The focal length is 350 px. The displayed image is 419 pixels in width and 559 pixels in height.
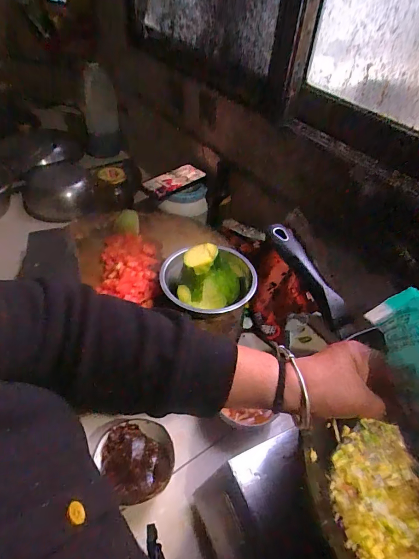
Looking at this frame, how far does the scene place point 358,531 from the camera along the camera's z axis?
1.222ft

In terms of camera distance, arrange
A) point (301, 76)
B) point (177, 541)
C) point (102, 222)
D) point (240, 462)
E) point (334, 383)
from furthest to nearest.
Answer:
point (102, 222)
point (301, 76)
point (240, 462)
point (177, 541)
point (334, 383)

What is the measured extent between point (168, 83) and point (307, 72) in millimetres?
357

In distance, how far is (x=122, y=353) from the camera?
298mm

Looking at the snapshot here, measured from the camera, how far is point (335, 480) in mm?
405

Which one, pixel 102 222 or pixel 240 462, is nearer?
pixel 240 462

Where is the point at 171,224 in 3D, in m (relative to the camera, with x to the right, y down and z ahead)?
(-0.086, -0.126, 0.796)

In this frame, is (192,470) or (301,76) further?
(301,76)

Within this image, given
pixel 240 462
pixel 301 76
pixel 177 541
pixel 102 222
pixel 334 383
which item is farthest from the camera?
pixel 102 222

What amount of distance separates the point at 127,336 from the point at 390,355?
22.7 centimetres

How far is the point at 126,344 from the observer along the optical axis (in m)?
0.300

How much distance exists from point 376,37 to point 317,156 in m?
0.185

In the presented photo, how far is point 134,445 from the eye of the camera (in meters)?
0.507

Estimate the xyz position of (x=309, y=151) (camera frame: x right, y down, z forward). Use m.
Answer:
(0.180, -0.230, 0.631)

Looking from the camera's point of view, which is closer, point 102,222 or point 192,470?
point 192,470

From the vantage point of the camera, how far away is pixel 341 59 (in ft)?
1.844

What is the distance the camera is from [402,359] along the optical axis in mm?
299

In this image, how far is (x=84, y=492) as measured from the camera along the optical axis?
448 mm

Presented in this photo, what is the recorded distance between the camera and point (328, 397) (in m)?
0.290

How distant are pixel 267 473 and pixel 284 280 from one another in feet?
1.117

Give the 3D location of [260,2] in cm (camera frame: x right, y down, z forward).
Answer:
(8.5, -46.2, 58.5)

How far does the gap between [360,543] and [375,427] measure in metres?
0.139

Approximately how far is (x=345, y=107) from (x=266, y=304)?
1.221ft
